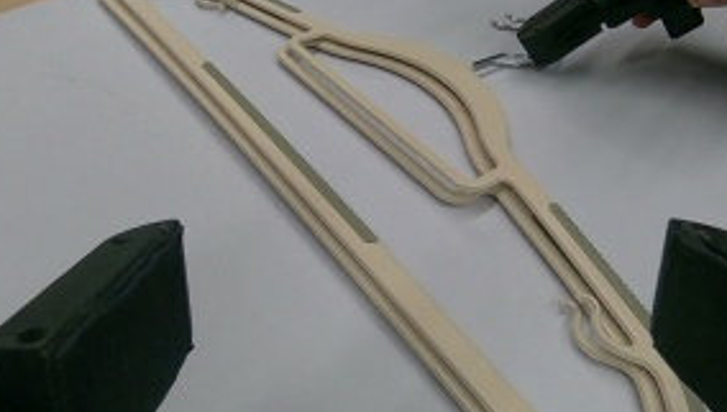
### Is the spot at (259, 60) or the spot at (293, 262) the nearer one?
spot at (293, 262)

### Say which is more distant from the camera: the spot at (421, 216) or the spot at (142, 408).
spot at (421, 216)

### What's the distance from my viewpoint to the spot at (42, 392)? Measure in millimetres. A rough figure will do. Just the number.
60

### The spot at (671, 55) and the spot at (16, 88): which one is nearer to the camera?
spot at (16, 88)

